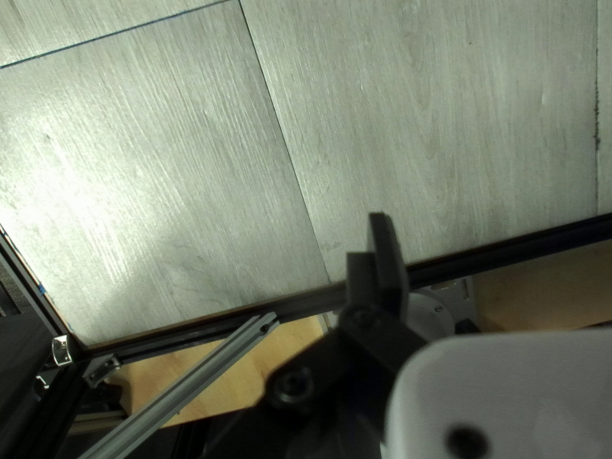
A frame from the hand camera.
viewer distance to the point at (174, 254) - 50 cm.
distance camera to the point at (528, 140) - 45 cm.
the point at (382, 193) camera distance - 47 cm.
